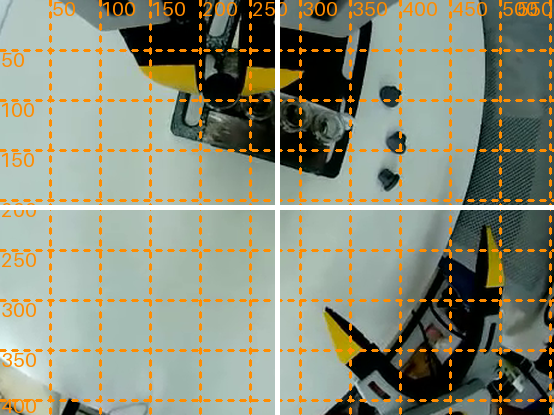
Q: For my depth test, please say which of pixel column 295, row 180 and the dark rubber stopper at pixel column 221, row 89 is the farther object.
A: Pixel column 295, row 180.
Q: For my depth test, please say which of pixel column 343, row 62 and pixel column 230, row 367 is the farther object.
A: Pixel column 230, row 367.
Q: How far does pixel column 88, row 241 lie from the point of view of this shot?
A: Approx. 7.8 in.
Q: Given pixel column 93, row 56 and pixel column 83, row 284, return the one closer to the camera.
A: Pixel column 93, row 56.
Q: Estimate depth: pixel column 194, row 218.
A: Approx. 8.2 in.
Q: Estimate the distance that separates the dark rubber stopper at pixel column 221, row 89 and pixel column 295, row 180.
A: Approx. 4.3 in.
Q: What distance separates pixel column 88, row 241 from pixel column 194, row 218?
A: Approx. 4.4 in.
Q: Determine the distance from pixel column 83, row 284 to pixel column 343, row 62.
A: Approx. 13.2 in.
